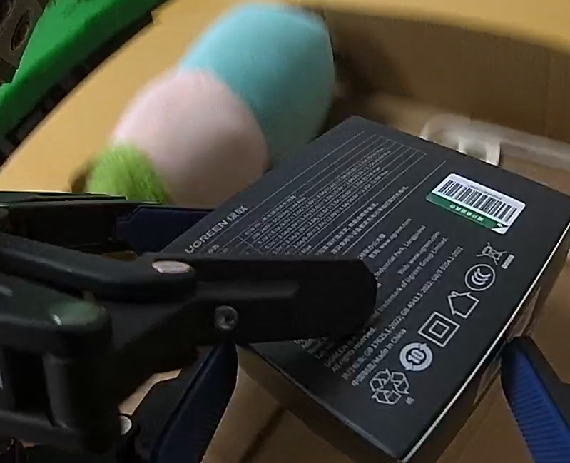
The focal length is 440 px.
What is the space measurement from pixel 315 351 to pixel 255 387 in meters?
0.134

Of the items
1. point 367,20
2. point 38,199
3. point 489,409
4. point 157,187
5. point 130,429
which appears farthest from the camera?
point 367,20

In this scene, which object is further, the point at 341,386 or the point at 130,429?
the point at 341,386

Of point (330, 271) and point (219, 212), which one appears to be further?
point (219, 212)

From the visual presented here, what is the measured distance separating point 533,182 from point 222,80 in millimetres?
174

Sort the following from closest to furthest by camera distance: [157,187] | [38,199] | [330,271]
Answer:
[330,271]
[38,199]
[157,187]

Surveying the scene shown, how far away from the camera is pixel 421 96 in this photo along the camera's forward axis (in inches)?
12.03

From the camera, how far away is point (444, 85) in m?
0.282

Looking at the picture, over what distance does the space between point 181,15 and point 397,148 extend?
0.599m

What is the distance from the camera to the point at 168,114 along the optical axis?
0.227m

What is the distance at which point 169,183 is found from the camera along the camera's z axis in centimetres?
21.8

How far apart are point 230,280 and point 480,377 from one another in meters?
0.070

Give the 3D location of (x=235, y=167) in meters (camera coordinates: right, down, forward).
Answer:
(-0.028, -0.035, 0.240)

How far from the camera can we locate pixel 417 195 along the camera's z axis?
14.2cm

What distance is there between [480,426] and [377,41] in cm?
25.9

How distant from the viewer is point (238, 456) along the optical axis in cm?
21.0

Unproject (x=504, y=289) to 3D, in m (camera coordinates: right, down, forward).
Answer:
(0.061, 0.017, 0.111)

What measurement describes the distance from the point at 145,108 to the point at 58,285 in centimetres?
18.3

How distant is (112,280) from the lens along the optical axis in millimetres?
72

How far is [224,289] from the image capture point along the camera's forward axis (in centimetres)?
8.6

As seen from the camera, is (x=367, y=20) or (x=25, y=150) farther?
(x=25, y=150)

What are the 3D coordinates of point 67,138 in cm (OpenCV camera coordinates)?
(-28.6, -11.4, 50.8)

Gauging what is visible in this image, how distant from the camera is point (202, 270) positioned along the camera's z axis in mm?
87
